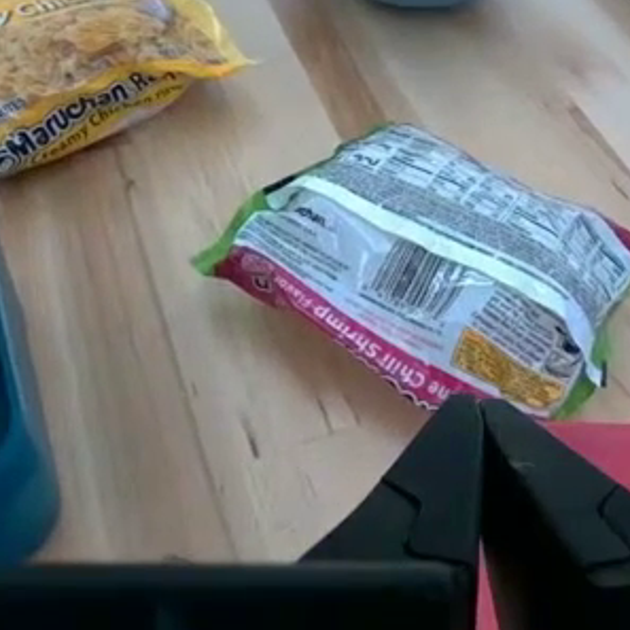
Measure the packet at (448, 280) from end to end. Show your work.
Real size ≈ 13.9 cm
Opposite edges: (262, 192), (605, 355)
Size in the image = sqrt((605 - 262)^2 + (355 - 192)^2) = 380 px
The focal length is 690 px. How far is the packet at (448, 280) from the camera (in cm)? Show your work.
Distance = focal length * real size / size in the image = 690 * 13.9 / 380 = 25.2 cm
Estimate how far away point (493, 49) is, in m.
0.388
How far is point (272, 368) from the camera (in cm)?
25.3
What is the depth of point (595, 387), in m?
0.243
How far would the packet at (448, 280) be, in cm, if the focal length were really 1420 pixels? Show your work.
Distance = focal length * real size / size in the image = 1420 * 13.9 / 380 = 51.9 cm
